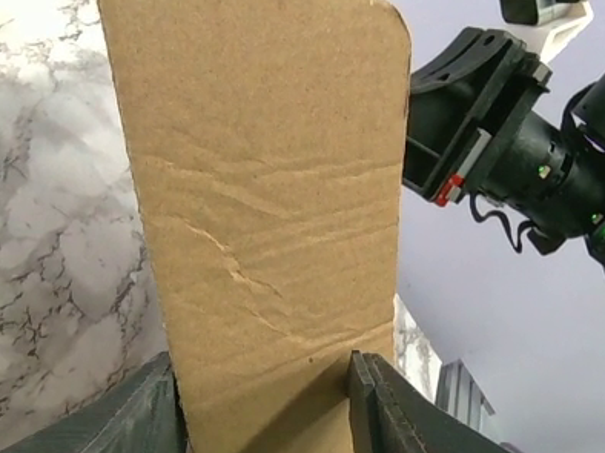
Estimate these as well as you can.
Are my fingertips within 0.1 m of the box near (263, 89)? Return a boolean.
True

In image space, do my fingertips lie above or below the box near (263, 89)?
Below

